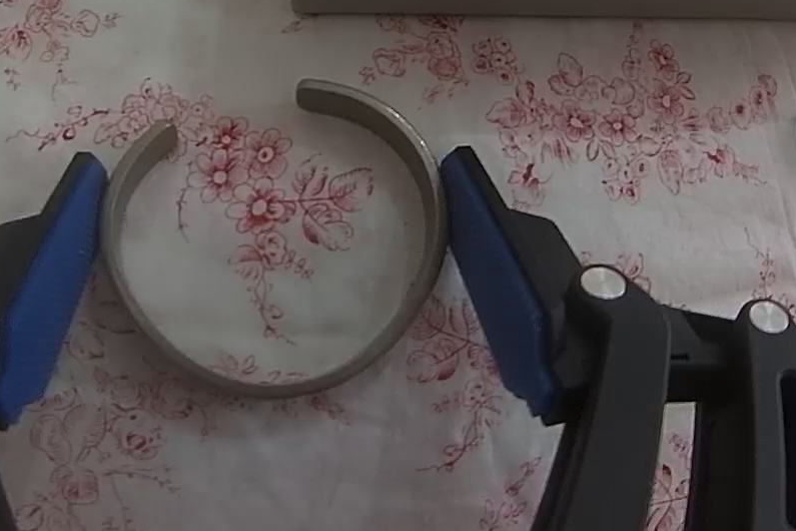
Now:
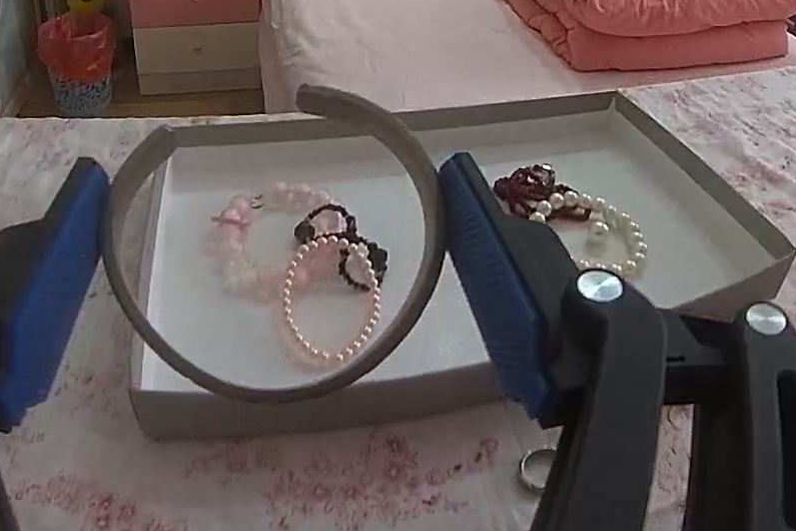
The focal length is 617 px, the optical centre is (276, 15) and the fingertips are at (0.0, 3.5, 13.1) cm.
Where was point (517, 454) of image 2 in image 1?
out of view
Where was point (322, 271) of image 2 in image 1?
out of view
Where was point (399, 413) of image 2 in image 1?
[663, 13]
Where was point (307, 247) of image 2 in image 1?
out of view
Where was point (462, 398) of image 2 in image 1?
[733, 7]
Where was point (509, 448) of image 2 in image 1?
[788, 96]
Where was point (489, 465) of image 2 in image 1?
[771, 115]
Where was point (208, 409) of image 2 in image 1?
out of view
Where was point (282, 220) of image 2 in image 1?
out of view
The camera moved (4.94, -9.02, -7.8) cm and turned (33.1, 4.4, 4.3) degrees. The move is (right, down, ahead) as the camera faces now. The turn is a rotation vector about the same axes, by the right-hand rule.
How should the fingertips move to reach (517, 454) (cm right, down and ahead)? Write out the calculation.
Match in image 1: out of view, so can't triangulate
Depth ≈ 18.6 cm
Right of the camera ≈ 9.7 cm
Down from the camera ≈ 17.6 cm
Offset = (right, down, depth) - fingertips = (9.7, 17.6, 18.6) - (0.0, 3.5, 13.1) = (9.7, 14.1, 5.5) cm
Would closing now pinch that exact spot? no
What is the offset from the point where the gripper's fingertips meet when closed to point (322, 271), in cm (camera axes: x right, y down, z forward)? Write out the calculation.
Match in image 1: out of view, so can't triangulate
Depth ≈ 29.4 cm
Right of the camera ≈ 2.4 cm
Down from the camera ≈ 13.0 cm
Offset = (right, down, depth) - fingertips = (2.4, 13.0, 29.4) - (0.0, 3.5, 13.1) = (2.4, 9.5, 16.3) cm
Would closing now pinch that exact spot? no
